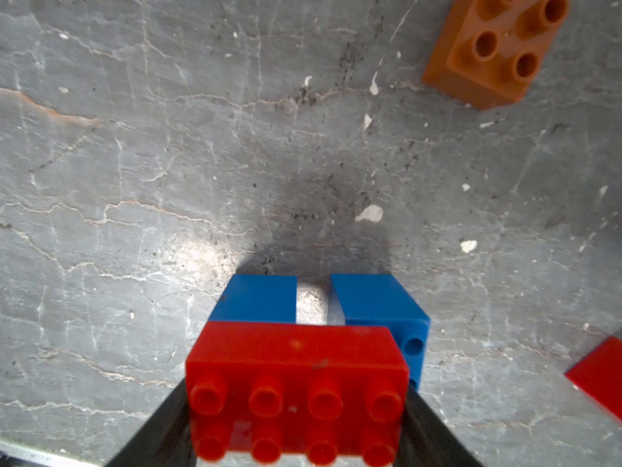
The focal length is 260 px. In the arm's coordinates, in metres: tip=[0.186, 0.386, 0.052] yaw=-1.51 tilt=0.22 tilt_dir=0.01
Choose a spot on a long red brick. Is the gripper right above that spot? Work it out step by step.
Long red brick: at (296, 364)
Where the gripper would land: (298, 383)
Error right in the picture ~ 0.000 m
Error up in the picture ~ 0.026 m
Picture right, in the arm's axes = (cos(yaw), sin(yaw)) = (cos(-1.51), sin(-1.51)) = (0.061, -0.998)
Picture up, in the arm's axes = (-sin(yaw), cos(yaw)) = (0.998, 0.061)
Move = error right * picture right + error up * picture up = 0.000 * (0.061, -0.998) + 0.026 * (0.998, 0.061) = (0.026, 0.002) m
Goal = tip + move = (0.186, 0.386) + (0.026, 0.002) = (0.212, 0.388) m
Length of the move = sqrt(0.026**2 + 0.002**2) = 0.026 m
Lined up (within 0.02 m)? 0.026 >= 0.02, so no
